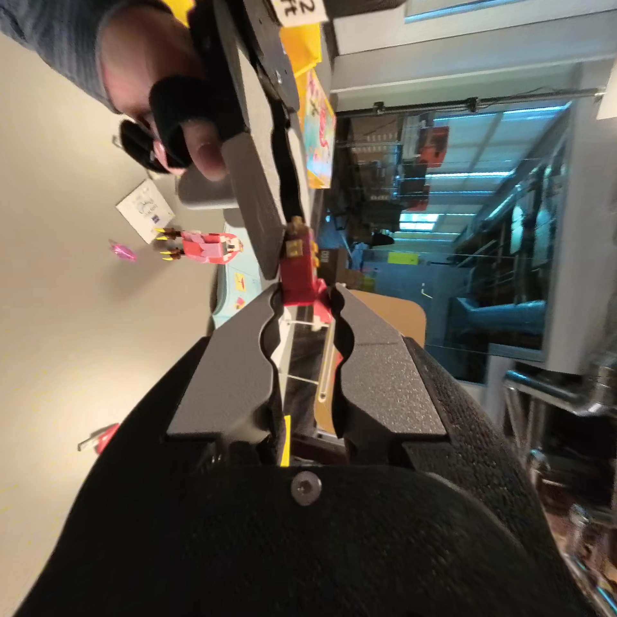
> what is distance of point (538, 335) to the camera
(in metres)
3.419 m
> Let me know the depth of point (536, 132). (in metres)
3.791 m
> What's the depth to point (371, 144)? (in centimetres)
346.7 cm
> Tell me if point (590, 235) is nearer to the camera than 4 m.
yes
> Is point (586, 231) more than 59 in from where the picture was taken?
yes
